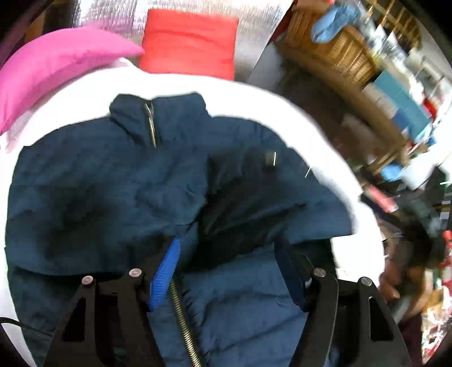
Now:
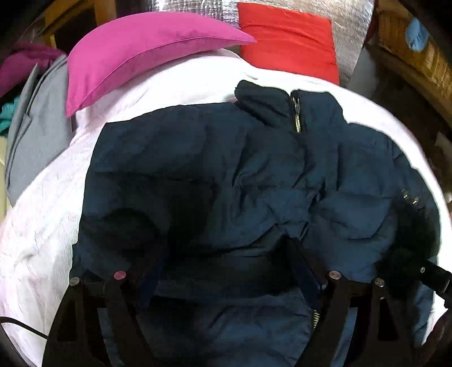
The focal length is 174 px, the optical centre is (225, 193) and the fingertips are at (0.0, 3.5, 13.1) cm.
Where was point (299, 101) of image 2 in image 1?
[153, 108]
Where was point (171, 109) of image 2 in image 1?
[62, 130]
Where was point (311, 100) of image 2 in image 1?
[167, 104]
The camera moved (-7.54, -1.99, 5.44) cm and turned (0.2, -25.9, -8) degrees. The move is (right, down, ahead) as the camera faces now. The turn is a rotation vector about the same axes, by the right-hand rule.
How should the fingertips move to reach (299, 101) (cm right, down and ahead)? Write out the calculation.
In image 1: (153, 108)
Lens distortion: too large to triangulate
Depth ≈ 17.0 cm
Right of the camera ≈ 8.6 cm
Down from the camera ≈ -10.7 cm
From the fingertips = (right, down, depth) − fingertips = (8.6, -10.7, 17.0) − (0.0, 3.5, 13.1) = (8.6, -14.2, 3.9) cm
Between the fingers? no
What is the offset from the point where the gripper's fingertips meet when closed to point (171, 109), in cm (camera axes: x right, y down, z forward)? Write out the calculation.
In image 1: (62, 130)
Lens distortion: too large to triangulate
Depth ≈ 16.7 cm
Right of the camera ≈ -5.9 cm
Down from the camera ≈ -9.1 cm
From the fingertips = (right, down, depth) − fingertips = (-5.9, -9.1, 16.7) − (0.0, 3.5, 13.1) = (-5.9, -12.6, 3.6) cm
Between the fingers? no
